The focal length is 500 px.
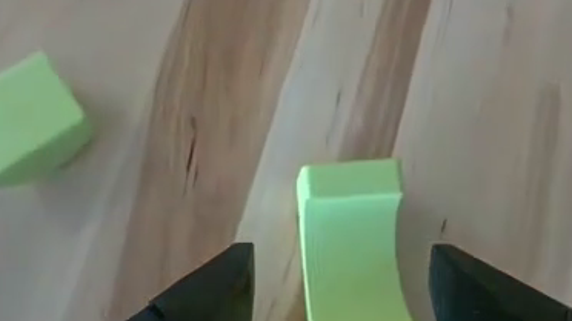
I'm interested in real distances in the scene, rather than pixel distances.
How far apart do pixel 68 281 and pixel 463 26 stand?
16.9 centimetres

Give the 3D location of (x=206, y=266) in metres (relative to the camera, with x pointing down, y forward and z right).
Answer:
(0.020, 0.091, -0.014)

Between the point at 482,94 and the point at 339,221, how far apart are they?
3.24 inches

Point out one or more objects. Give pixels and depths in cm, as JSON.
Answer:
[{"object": "light green arched block", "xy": [351, 271], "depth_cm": 14.3}, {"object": "green cube", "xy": [14, 120], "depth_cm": 15.7}]

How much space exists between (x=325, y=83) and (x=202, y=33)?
49 mm

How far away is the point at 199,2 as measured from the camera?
0.188 metres

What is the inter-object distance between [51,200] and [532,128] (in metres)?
0.173

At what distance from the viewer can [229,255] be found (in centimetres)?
9.7

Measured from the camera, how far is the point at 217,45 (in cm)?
18.4

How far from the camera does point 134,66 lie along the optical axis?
0.593 feet

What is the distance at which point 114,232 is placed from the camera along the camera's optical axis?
16.7 cm

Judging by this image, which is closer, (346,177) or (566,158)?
(346,177)

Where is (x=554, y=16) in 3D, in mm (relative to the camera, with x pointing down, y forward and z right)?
(-57, 194, 106)

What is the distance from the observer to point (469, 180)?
17.7 cm

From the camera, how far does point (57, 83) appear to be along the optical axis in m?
0.160

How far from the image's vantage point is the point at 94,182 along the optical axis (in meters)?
0.170

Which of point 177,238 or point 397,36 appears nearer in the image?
point 177,238
